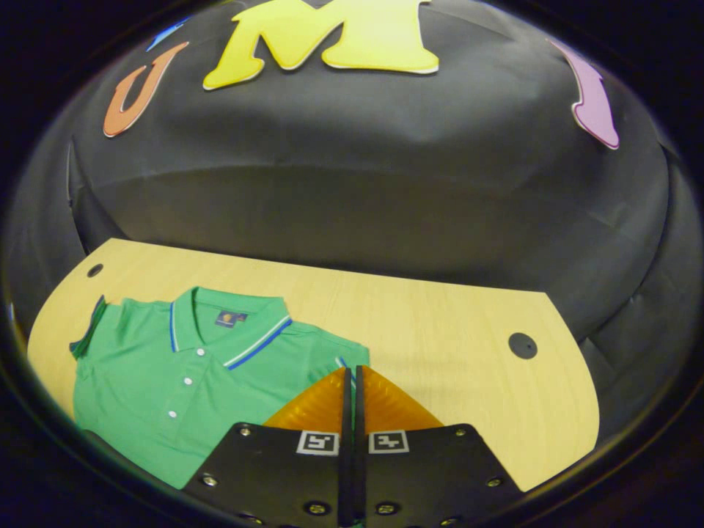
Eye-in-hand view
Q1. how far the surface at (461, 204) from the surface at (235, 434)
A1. 35.7 centimeters

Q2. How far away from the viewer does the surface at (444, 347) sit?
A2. 27.3 centimeters

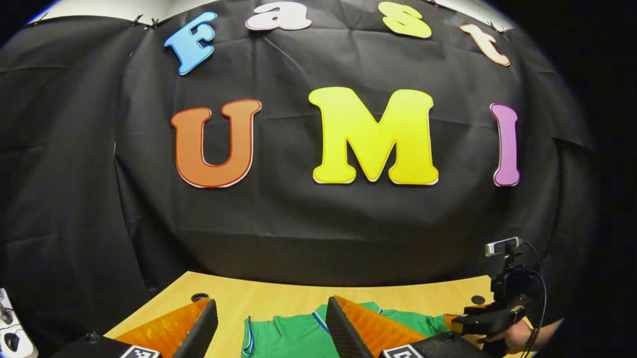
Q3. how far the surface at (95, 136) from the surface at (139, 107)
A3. 19.9 centimeters

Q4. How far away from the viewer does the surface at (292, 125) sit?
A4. 58.8 centimeters

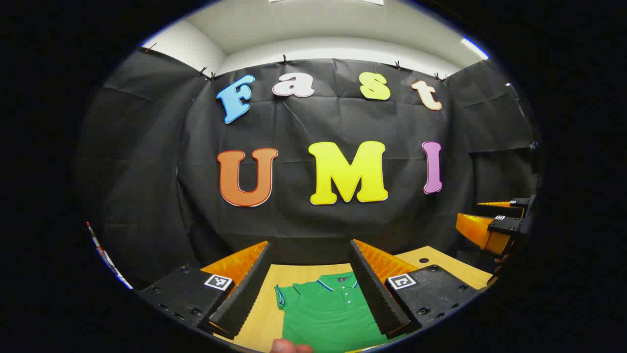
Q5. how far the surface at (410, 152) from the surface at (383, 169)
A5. 18.3 centimeters

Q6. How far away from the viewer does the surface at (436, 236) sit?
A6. 60.8 centimeters

